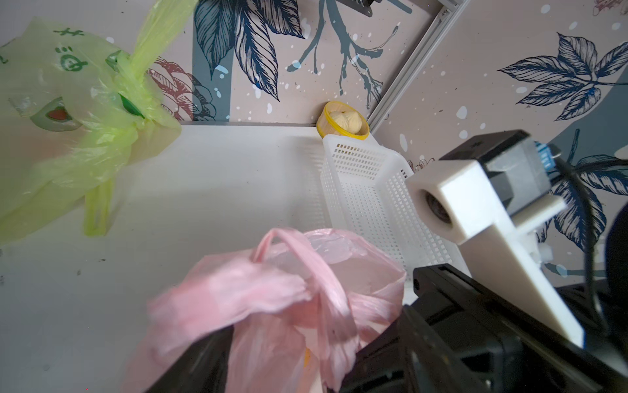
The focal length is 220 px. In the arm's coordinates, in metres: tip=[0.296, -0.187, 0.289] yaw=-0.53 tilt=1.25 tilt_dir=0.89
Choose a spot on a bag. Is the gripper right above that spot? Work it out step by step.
Bag: at (86, 120)
Going straight down, the gripper lands at: (222, 380)
Gap right in the image ≈ -0.210 m
Gap up in the image ≈ 0.184 m
Image right, in the arm's axes = (cos(yaw), sin(yaw)) = (cos(-0.53), sin(-0.53)) = (0.863, -0.506)
Image up, in the arm's axes = (-sin(yaw), cos(yaw)) = (0.506, 0.863)
Move = gap right × image right + gap up × image up = -0.210 × (0.863, -0.506) + 0.184 × (0.506, 0.863) = (-0.088, 0.265) m
Goal = tip + move = (0.296, -0.187) + (-0.088, 0.265) = (0.208, 0.078) m
Distance to move = √((-0.088)² + 0.265²) = 0.279 m
Lined up (within 0.02 m)? 0.279 ≥ 0.02, so no
